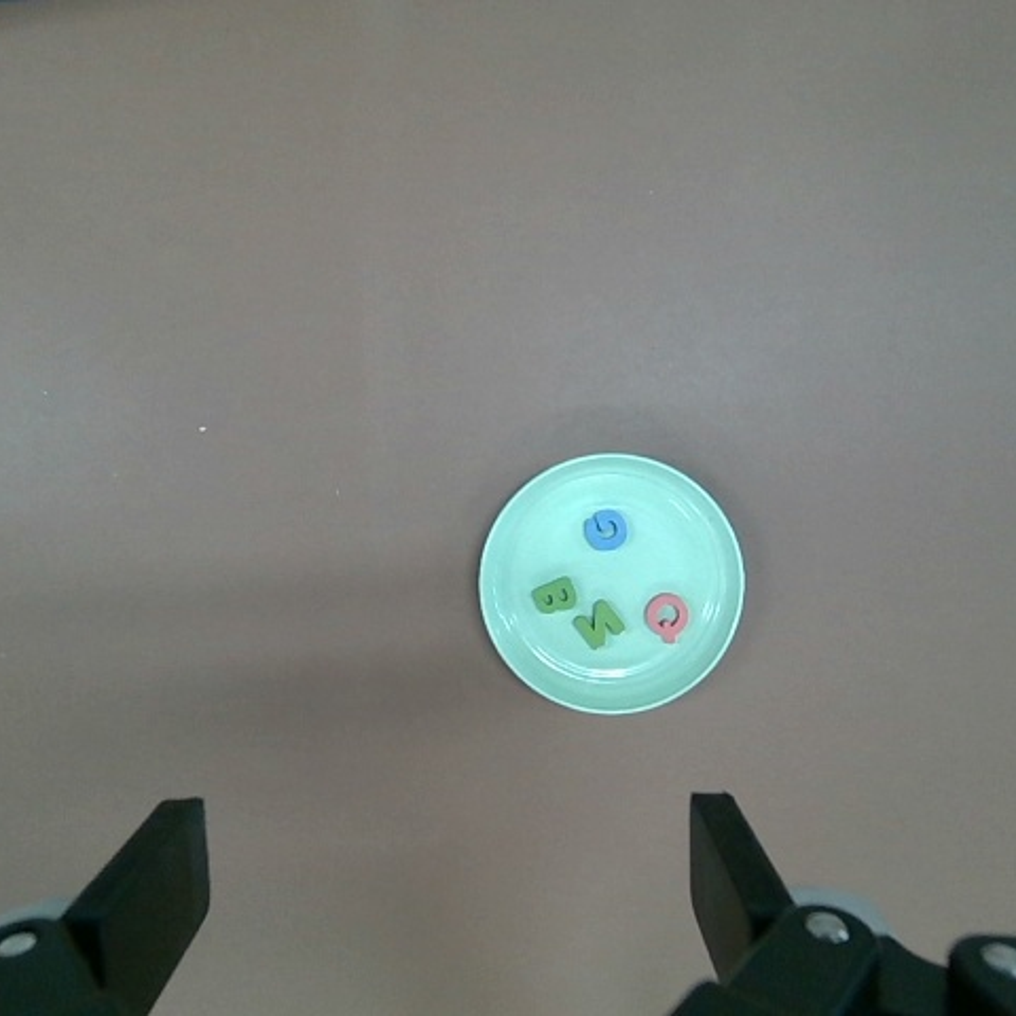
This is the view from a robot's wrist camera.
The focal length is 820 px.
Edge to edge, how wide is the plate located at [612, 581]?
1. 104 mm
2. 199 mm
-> 2
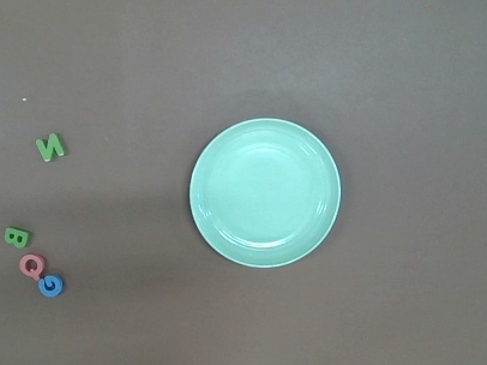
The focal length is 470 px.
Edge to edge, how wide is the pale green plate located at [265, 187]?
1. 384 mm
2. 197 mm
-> 2
